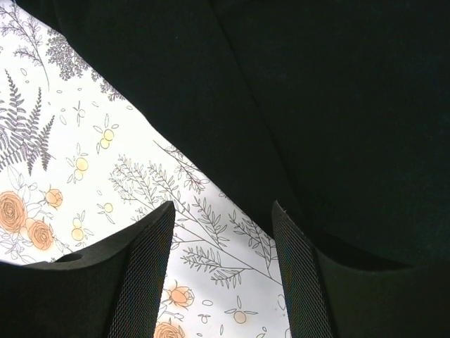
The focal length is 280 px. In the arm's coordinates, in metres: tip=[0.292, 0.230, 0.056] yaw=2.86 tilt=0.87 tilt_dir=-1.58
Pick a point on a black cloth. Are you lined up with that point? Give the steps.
Black cloth: at (308, 107)
Spot straight below the gripper: (241, 198)
Error right in the image ≈ 0.042 m
Error up in the image ≈ 0.059 m
Image right, in the arm's axes = (cos(yaw), sin(yaw)) = (cos(2.86), sin(2.86)) = (-0.961, 0.278)
Image up, in the arm's axes = (-sin(yaw), cos(yaw)) = (-0.278, -0.961)
Move = error right · image right + error up · image up = 0.042 · (-0.961, 0.278) + 0.059 · (-0.278, -0.961) = (-0.057, -0.045) m
Target = tip + move = (0.292, 0.230) + (-0.057, -0.045) = (0.235, 0.185) m
Length of the move = √((-0.057)² + (-0.045)²) = 0.073 m
Lined up (within 0.02 m)? 0.073 ≥ 0.02, so no
